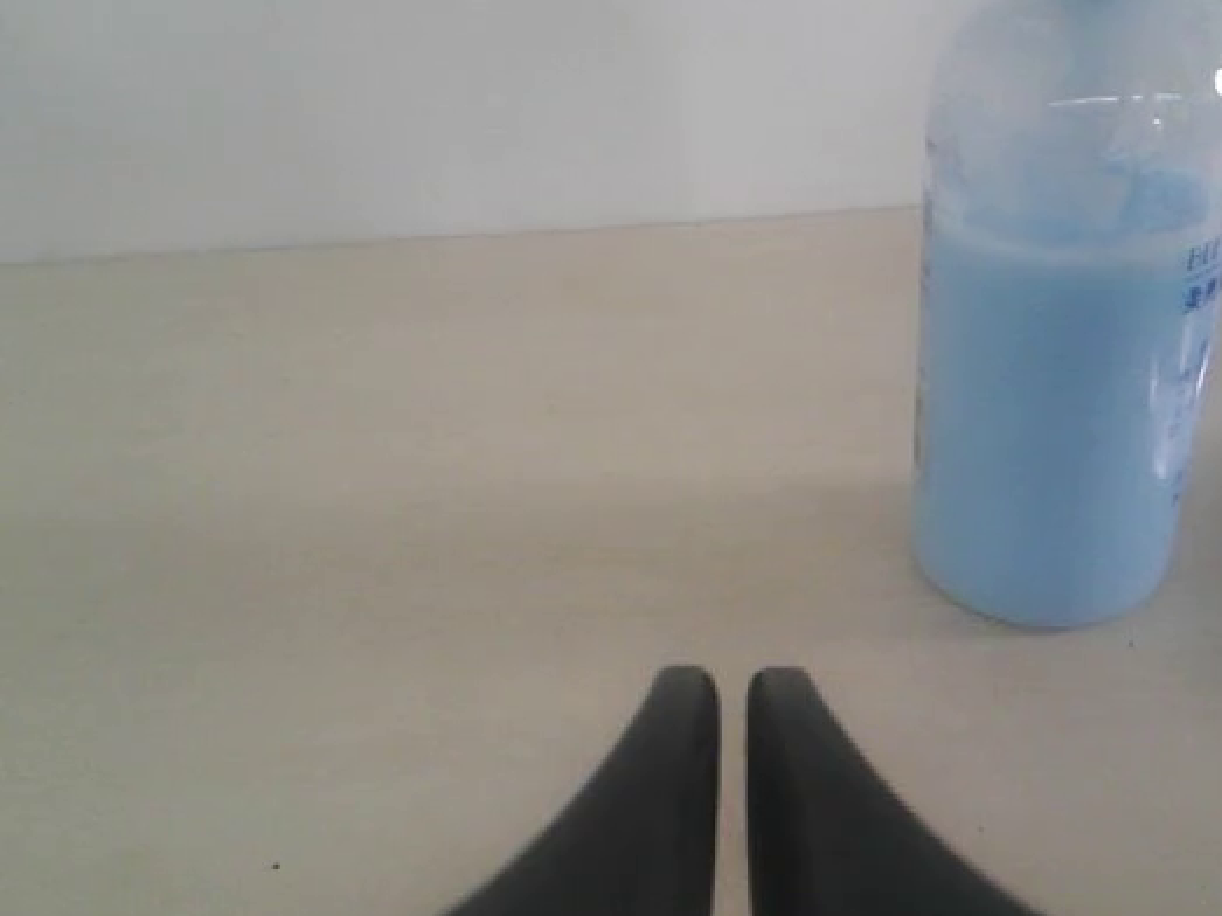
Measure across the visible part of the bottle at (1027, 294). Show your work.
True size ~ 7.9 cm
Edge pixels: (922, 284), (1219, 314)
Size in the image = sqrt((1219 - 922)**2 + (314 - 284)**2) = 299 px
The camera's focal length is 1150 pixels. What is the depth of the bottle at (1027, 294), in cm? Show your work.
Distance = focal length * true size / size in the image = 1150 * 7.9 / 299 = 30.4 cm
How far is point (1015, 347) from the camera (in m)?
0.306
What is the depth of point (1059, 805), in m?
0.312
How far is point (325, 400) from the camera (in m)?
0.527
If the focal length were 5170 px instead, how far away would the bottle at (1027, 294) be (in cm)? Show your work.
Distance = focal length * true size / size in the image = 5170 * 7.9 / 299 = 136.6 cm
